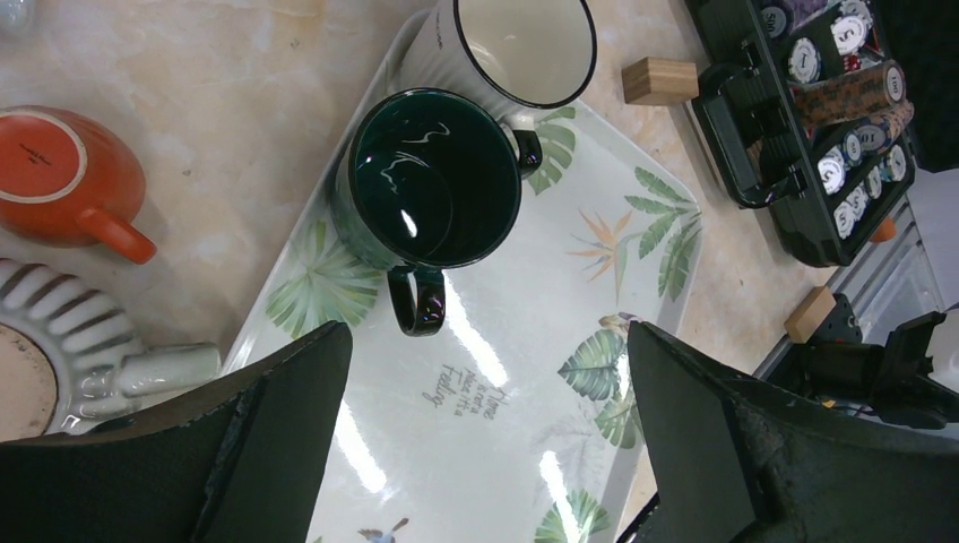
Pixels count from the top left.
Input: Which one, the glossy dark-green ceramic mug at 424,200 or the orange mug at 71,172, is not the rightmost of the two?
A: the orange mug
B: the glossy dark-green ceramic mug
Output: A
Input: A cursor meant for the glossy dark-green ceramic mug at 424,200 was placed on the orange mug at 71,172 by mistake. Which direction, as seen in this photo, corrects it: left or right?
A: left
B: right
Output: B
